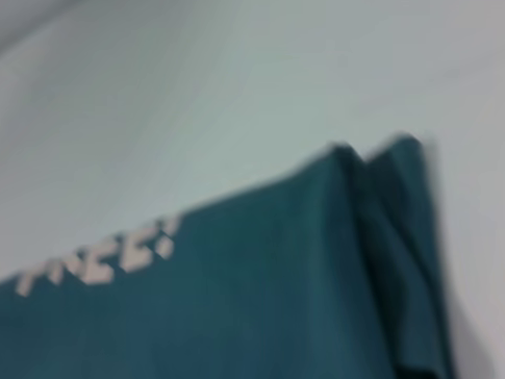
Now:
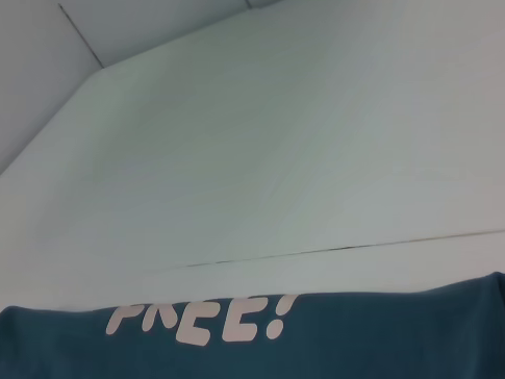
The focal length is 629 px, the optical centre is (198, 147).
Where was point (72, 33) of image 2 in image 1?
out of view
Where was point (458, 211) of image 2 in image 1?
[310, 105]
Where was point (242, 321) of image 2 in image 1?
[137, 248]
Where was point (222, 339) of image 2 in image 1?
[123, 271]
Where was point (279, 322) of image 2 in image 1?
[169, 240]
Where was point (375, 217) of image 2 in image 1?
[243, 128]
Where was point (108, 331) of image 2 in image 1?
[21, 292]
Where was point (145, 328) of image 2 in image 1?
[53, 280]
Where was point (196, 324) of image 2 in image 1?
[98, 262]
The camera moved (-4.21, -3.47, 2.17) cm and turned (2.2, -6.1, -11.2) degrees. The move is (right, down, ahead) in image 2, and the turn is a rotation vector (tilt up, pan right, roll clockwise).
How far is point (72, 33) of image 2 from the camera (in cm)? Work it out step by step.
Same point in image 1: out of view, so can't triangulate
Estimated depth ≈ 123.8 cm
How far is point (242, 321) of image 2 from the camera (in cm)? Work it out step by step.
Same point in image 1: (137, 248)
Lens distortion: small
Without the rotation = (137, 248) rotated by (-2.2, 6.1, 11.2) degrees = (183, 265)
Shift in x = 183 - 242 = -59 px
Pixels from centre = 183 - 198 = -15 px
Depth = (focal length × move right - pixels from centre × move ahead) / shift = (629 × (-4.21) - (-15) × 2.17) / (-59) = (-2648.09 - (-32.55)) / (-59) = -2615.54 / (-59) = 44.3 cm
